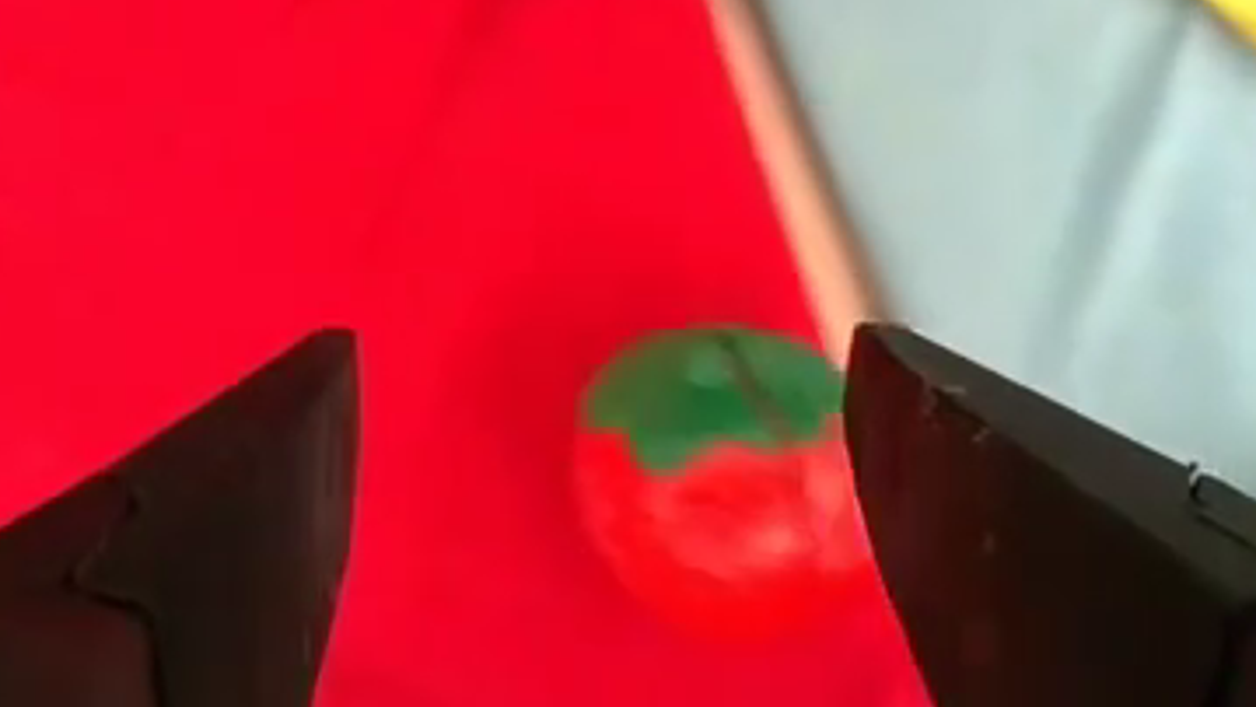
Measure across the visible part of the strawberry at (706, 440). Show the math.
Real size ≈ 4.3 cm
Edge pixels: (689, 330), (738, 634)
Size in pixels = √((738 - 689)² + (634 - 330)²) = 308 px
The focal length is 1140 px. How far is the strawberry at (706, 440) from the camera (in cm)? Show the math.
Depth = focal length × real size / size in pixels = 1140 × 4.3 / 308 = 15.9 cm
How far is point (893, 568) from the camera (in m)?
0.089
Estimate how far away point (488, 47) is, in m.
0.192
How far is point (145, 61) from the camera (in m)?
0.188
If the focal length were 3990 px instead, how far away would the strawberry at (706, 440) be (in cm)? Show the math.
Depth = focal length × real size / size in pixels = 3990 × 4.3 / 308 = 55.7 cm
